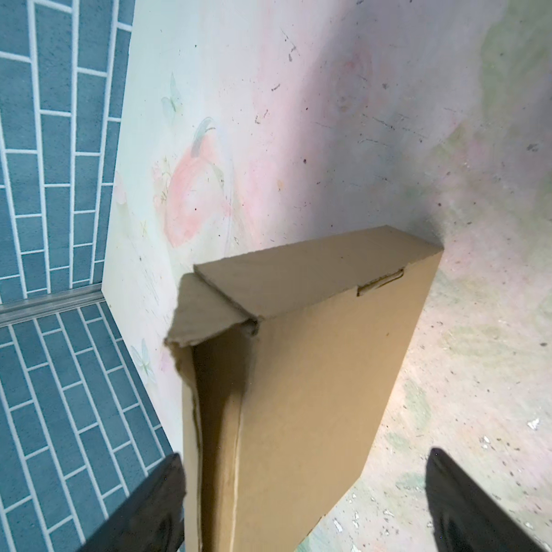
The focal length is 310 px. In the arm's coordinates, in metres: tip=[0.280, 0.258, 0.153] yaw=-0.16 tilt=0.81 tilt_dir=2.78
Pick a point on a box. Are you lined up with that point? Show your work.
Box: pixel (291, 330)
Spot straight below the gripper: (463, 323)
Offset right in the picture ≈ -0.015 m
Offset up in the picture ≈ 0.033 m (measured in the arm's xy plane; from this camera angle, the point appears below the landing spot)
Picture right, in the arm's axes = (cos(yaw), sin(yaw)) = (cos(-0.16), sin(-0.16)) = (0.987, -0.159)
Picture up, in the arm's axes = (-sin(yaw), cos(yaw)) = (0.159, 0.987)
Move = offset right * picture right + offset up * picture up = -0.015 * (0.987, -0.159) + 0.033 * (0.159, 0.987) = (-0.010, 0.035) m
Target = tip + move = (0.280, 0.258) + (-0.010, 0.035) = (0.270, 0.293) m
Length of the move = sqrt((-0.010)^2 + 0.035^2) = 0.036 m
Lined up (within 0.02 m)? 0.036 >= 0.02, so no
